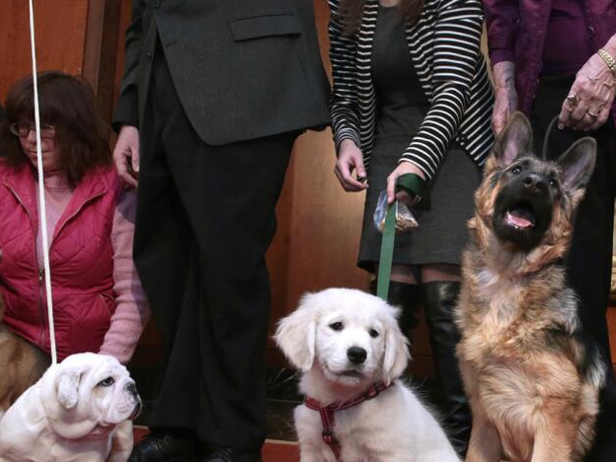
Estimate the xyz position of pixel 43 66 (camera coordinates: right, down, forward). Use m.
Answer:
(-1.84, -1.16, 6.72)

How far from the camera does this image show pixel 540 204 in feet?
7.29

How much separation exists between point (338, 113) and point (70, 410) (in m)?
1.39

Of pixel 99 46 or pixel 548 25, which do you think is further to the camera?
pixel 99 46

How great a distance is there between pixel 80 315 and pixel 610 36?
218 cm

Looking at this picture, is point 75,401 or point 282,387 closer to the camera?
point 75,401

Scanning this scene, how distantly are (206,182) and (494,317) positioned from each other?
1.07m

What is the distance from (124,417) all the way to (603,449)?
1.24 metres

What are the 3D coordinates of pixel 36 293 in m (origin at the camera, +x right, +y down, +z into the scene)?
(-0.99, 0.24, 3.47)

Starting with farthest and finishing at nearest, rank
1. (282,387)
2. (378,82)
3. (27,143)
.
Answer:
1. (282,387)
2. (27,143)
3. (378,82)

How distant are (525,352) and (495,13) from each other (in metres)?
1.23

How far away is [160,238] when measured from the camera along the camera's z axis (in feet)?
10.5

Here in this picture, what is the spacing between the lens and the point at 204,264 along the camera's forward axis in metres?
2.89

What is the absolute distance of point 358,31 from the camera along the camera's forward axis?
3.00 meters

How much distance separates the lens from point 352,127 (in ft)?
10.1

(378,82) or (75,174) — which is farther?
(75,174)

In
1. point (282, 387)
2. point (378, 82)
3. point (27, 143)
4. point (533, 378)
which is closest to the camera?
point (533, 378)

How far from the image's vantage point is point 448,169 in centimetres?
285

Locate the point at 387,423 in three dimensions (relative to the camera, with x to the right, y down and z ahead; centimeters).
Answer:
(19, 46, 210)

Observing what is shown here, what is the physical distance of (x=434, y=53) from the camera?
2839 millimetres

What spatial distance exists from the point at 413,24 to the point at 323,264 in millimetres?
4072

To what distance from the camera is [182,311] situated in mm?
3153

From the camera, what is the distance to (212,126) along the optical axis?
2.82 meters
